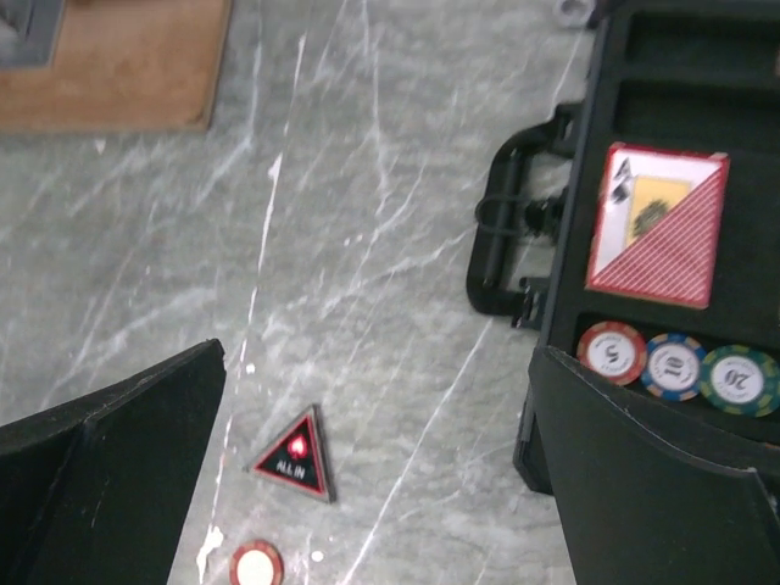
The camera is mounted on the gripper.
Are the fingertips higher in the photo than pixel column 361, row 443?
yes

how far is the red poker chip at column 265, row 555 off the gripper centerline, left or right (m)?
0.086 to the left

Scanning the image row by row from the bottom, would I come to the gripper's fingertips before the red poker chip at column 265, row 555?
no

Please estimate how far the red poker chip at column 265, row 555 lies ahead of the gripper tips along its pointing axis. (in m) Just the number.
0.014

